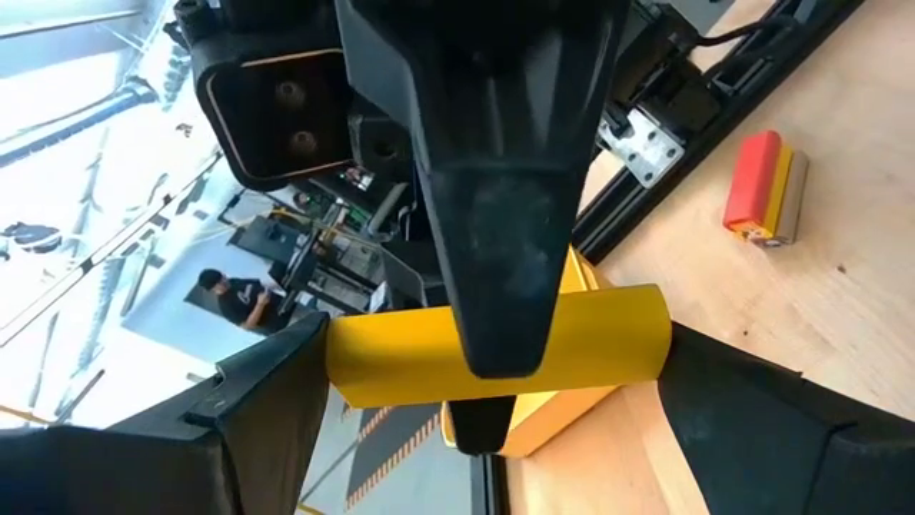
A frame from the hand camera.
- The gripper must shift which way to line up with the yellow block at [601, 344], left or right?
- right
